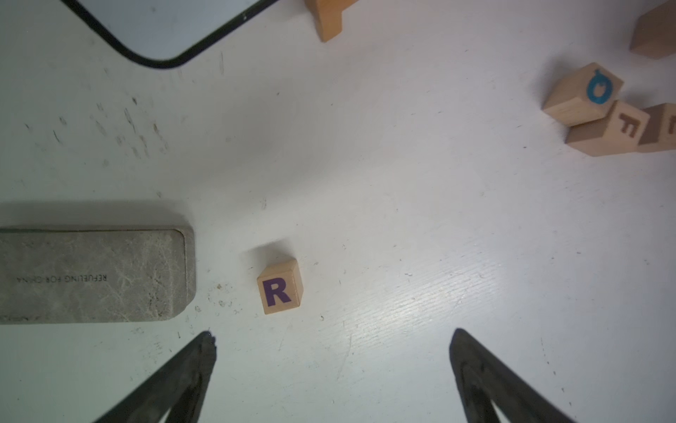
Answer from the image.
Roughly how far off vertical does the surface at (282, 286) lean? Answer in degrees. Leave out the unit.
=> 89
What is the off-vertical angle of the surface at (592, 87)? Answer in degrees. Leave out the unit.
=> 88
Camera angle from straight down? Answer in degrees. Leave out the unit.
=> 5
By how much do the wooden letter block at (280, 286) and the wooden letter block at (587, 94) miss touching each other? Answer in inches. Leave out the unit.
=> 9.6
